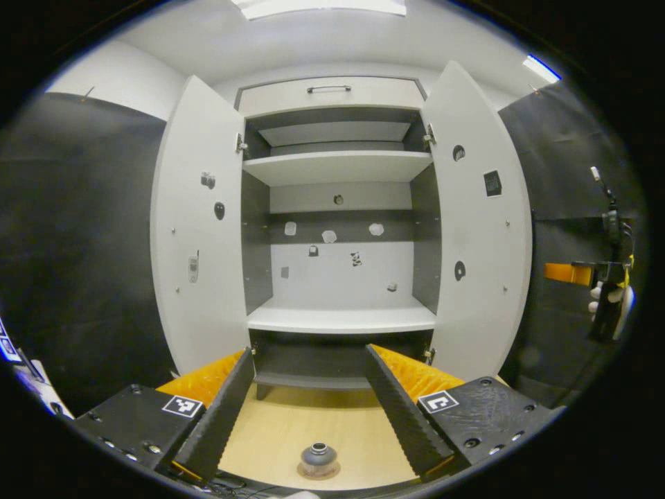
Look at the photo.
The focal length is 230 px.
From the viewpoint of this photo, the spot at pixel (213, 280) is 14 in away.
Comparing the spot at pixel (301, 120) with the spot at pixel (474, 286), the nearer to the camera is the spot at pixel (474, 286).
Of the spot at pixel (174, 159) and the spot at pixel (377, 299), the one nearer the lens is the spot at pixel (174, 159).
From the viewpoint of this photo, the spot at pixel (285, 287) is 28 in away.
